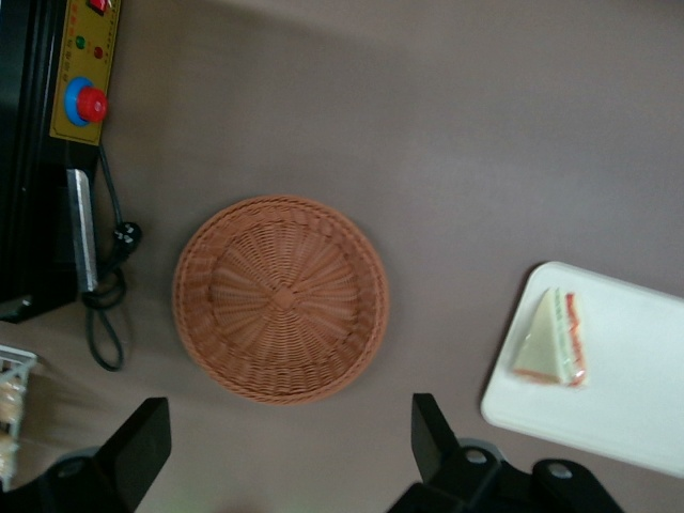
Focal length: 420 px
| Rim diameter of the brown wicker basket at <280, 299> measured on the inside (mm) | 278 mm |
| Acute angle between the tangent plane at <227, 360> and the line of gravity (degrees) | 43 deg |
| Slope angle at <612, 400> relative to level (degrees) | 1 deg |
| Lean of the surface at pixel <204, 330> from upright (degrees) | 37 deg |
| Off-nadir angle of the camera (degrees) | 9 deg |
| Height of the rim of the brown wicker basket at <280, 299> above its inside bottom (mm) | 43 mm |
